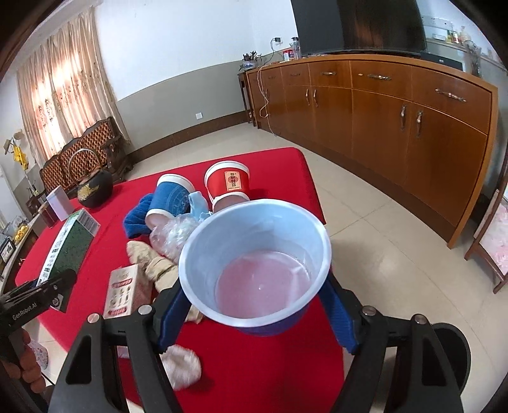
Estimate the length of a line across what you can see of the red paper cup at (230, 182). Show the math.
Real size ≈ 6.5 cm
Opposite edges: (207, 189), (249, 177)
Apparent size = sqrt((249 - 207)^2 + (189 - 177)^2) = 44 px
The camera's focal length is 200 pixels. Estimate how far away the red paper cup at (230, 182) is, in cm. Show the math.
Distance = focal length * real size / apparent size = 200 * 6.5 / 44 = 29.5 cm
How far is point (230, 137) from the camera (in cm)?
219.1
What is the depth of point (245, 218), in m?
0.127
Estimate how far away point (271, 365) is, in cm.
13.1
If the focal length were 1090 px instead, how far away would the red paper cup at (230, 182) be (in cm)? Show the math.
Distance = focal length * real size / apparent size = 1090 * 6.5 / 44 = 161.0 cm
